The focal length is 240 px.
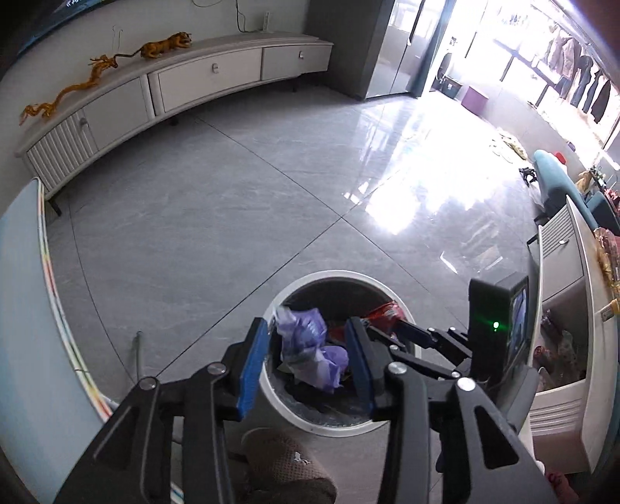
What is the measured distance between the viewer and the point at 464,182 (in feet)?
3.614

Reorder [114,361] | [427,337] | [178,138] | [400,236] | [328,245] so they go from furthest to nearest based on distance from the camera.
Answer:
[178,138] → [400,236] → [328,245] → [114,361] → [427,337]

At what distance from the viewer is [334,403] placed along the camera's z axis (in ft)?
1.162

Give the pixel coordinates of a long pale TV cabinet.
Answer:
[213, 78]

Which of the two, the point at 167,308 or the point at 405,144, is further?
the point at 405,144

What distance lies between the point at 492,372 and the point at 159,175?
3.403 feet

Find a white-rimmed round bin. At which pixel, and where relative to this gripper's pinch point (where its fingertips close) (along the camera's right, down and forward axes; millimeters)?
(341, 273), offset (54, -15, 239)

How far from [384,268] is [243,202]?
0.501 metres

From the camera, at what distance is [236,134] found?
941 millimetres

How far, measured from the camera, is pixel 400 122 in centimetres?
130.1

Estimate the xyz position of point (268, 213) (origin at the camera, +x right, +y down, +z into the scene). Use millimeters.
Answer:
(-123, -152, 744)

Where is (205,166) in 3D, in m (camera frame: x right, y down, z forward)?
(-0.395, -0.364, 0.812)

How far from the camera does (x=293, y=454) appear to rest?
1.236 ft

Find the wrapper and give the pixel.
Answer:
[384,310]

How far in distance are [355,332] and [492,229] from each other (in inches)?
50.43

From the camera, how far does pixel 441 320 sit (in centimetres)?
65.9

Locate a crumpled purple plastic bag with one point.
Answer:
(310, 349)

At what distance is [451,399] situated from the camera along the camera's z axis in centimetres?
6.5

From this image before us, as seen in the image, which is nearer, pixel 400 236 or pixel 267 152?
pixel 400 236

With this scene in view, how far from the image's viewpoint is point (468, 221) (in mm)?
932

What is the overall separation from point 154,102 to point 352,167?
0.924 meters
